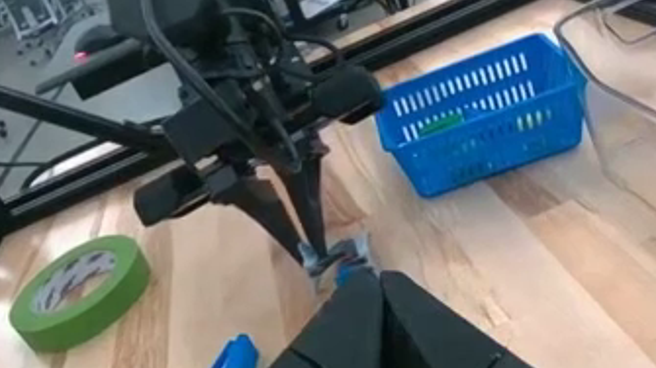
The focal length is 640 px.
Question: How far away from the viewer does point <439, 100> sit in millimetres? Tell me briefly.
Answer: I'd estimate 554 millimeters.

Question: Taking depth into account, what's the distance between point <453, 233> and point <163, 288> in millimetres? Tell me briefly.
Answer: Somewhere around 246 millimeters.

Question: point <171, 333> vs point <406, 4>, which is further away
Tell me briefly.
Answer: Probably point <406, 4>.

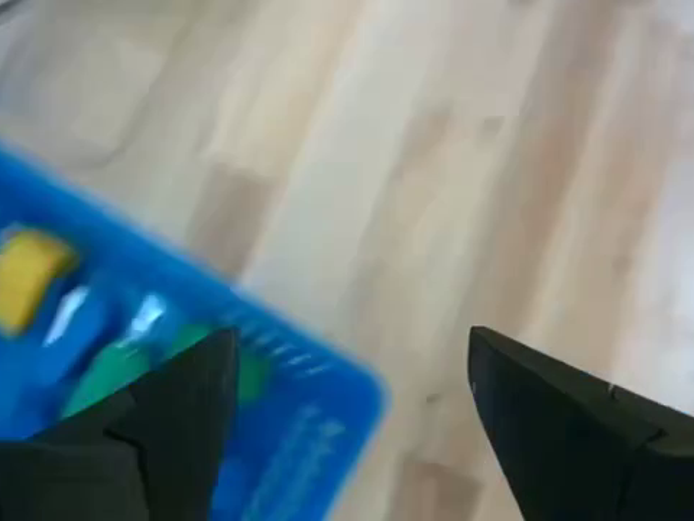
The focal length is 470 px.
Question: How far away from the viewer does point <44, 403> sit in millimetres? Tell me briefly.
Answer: I'd estimate 170 millimeters.

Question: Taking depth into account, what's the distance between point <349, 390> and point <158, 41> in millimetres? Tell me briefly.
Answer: Somewhere around 172 millimeters.

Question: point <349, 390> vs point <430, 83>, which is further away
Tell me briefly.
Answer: Probably point <430, 83>.

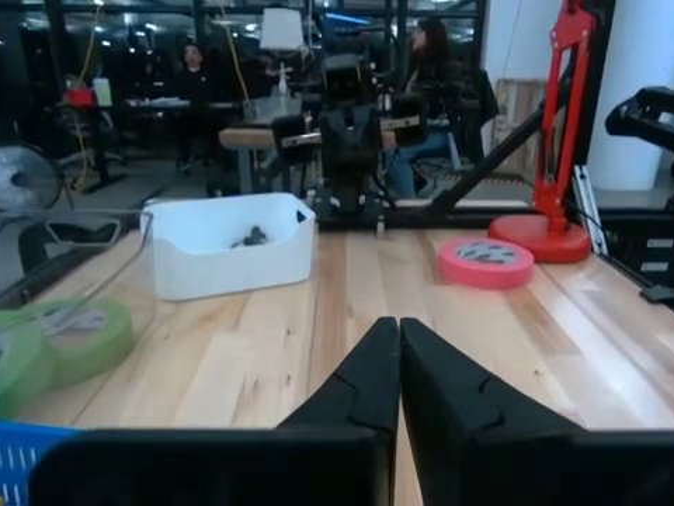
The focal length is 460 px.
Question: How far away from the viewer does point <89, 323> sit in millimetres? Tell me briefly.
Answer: I'd estimate 450 millimeters.

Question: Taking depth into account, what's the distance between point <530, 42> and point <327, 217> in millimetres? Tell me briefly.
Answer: Somewhere around 4545 millimeters.

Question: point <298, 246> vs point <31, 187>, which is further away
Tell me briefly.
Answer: Probably point <31, 187>.

